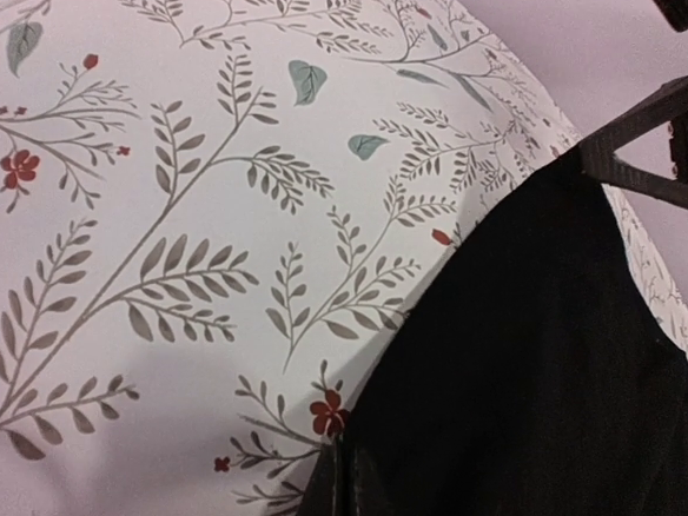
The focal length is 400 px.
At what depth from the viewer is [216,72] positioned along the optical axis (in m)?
0.14

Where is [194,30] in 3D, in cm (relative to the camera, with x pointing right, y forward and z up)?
(-6.2, 14.2, 9.5)

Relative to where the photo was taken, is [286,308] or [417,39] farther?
[417,39]

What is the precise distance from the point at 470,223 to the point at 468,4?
0.32 m

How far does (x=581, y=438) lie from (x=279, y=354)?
0.13 m

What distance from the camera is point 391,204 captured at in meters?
0.15

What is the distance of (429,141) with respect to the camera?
0.601 ft

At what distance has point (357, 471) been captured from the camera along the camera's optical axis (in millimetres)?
78

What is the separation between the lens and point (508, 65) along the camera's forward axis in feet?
1.01

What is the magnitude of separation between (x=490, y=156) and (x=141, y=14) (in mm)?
188

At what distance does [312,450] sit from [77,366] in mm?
63

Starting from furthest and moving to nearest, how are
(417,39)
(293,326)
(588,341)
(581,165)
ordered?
1. (417,39)
2. (588,341)
3. (581,165)
4. (293,326)

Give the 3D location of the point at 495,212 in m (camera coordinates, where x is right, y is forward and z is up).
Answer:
(0.071, 0.180, 0.021)

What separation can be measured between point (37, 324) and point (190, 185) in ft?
0.20

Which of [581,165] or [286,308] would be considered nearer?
[286,308]

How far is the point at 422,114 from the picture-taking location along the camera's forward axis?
191mm

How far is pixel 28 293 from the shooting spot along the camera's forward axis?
78 mm

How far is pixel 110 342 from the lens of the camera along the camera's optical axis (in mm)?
84

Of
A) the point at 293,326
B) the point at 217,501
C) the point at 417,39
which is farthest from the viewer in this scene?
the point at 417,39

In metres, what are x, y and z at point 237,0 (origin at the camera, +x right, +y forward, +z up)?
(-0.052, 0.164, 0.126)

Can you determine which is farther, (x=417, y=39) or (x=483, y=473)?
(x=417, y=39)

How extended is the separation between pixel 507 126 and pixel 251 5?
174 millimetres

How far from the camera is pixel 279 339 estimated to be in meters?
0.11
